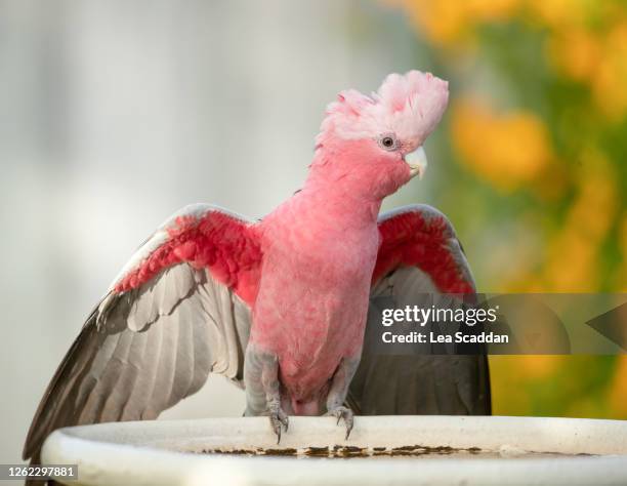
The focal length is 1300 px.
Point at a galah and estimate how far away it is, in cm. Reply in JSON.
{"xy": [282, 292], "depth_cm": 98.7}
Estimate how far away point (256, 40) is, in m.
1.317
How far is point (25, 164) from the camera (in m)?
1.243
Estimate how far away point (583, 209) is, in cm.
125.9
